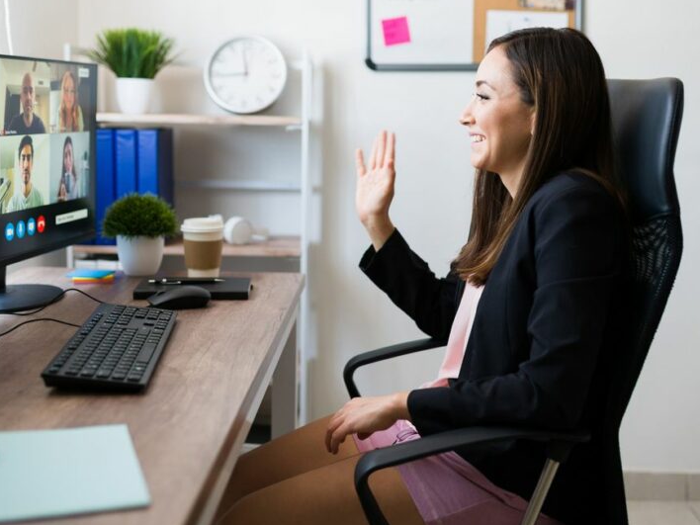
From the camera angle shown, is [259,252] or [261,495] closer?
[261,495]

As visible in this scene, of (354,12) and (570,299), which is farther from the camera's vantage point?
(354,12)

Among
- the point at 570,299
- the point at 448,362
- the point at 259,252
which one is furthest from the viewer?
the point at 259,252

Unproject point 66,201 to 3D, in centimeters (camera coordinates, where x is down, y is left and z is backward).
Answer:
(-13, 61, -207)

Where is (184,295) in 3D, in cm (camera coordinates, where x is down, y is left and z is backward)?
(6, 31, -182)

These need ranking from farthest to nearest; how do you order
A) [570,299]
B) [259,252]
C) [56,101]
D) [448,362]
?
[259,252] → [56,101] → [448,362] → [570,299]

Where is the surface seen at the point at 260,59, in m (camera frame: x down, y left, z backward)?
(-0.60, 0.27, -2.86)

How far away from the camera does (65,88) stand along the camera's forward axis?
2.02m

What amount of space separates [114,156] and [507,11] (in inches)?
49.0

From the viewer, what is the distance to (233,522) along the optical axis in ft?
4.72

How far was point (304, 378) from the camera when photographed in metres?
2.97

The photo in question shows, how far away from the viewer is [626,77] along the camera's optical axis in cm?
293

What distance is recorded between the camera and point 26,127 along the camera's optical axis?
1859mm

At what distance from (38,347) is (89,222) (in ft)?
2.43

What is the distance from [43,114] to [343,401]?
1536 millimetres

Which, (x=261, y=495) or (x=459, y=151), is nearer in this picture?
(x=261, y=495)

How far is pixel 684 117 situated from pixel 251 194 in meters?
1.34

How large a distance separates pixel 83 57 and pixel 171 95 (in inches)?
11.5

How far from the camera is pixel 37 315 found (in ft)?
5.67

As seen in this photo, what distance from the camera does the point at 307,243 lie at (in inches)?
114

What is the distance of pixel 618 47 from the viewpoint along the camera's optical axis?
2905mm

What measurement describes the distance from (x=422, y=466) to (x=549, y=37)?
2.26ft

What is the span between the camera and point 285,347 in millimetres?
2252
